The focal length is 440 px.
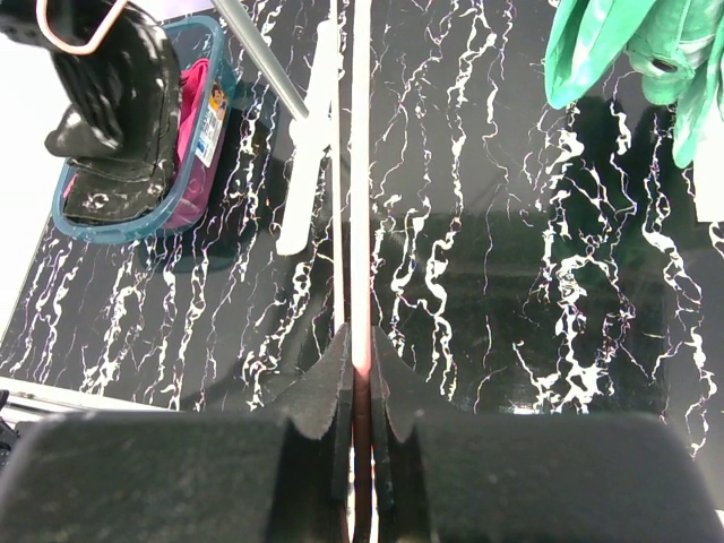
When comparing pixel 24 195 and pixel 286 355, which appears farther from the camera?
pixel 24 195

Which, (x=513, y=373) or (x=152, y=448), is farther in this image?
(x=513, y=373)

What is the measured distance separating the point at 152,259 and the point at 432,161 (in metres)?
0.434

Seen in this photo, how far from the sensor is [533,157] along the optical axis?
500mm

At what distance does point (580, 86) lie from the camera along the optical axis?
1.071 ft

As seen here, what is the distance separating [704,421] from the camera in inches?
14.57

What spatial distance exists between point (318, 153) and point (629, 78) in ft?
1.242

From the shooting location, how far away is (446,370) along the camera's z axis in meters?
0.459

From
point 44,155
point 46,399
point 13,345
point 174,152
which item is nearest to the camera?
point 174,152

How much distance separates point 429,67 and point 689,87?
0.326m

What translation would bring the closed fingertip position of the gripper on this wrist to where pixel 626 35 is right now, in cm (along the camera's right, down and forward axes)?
(16.4, -17.0, 12.5)

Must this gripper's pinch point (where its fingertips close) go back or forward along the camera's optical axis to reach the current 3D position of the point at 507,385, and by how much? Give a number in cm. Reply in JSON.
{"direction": "forward", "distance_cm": 28.5}

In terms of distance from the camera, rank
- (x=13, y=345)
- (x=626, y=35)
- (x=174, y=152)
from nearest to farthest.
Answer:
(x=626, y=35), (x=174, y=152), (x=13, y=345)

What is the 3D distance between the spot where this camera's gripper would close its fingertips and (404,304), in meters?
0.352

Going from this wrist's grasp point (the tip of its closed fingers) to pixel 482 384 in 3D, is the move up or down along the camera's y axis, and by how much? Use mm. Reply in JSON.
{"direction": "down", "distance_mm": 88}

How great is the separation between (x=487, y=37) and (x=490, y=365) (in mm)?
426

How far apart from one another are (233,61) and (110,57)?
23.4 cm

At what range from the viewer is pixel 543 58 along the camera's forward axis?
21.14 inches

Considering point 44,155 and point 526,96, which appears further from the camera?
point 44,155

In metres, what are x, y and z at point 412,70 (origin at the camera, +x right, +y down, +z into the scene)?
(0.063, -0.281, 0.603)

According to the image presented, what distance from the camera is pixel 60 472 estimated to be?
3.1 centimetres

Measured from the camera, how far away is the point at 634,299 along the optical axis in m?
0.418

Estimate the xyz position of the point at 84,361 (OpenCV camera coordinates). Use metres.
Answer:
(-0.412, 0.124, 0.641)

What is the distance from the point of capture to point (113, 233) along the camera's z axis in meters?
0.583

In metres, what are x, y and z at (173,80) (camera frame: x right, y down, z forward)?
(-0.252, -0.255, 0.573)

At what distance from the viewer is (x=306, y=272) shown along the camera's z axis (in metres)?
0.557

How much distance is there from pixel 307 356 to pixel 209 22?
523mm
